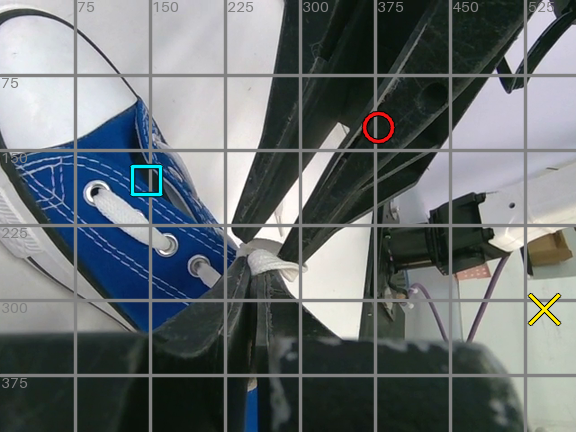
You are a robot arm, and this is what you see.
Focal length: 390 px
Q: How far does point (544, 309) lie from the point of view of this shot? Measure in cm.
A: 235.2 cm.
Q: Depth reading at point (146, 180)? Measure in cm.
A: I'd estimate 16.4 cm.
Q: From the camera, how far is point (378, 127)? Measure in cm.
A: About 12.9 cm from the camera.
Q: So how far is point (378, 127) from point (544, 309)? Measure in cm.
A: Roughly 273.8 cm.
